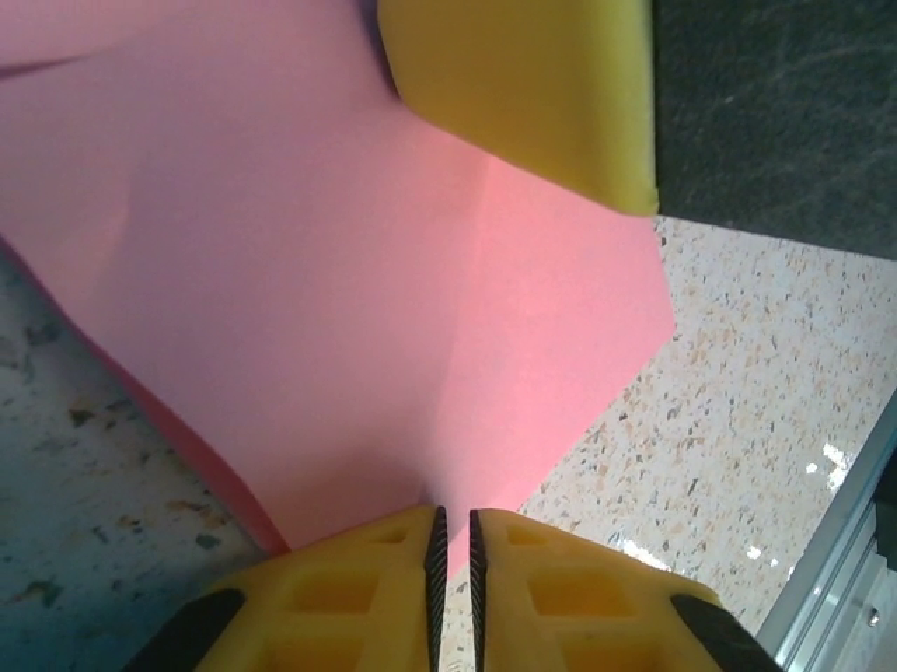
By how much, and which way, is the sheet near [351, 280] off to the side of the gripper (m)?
Left 0.015 metres.
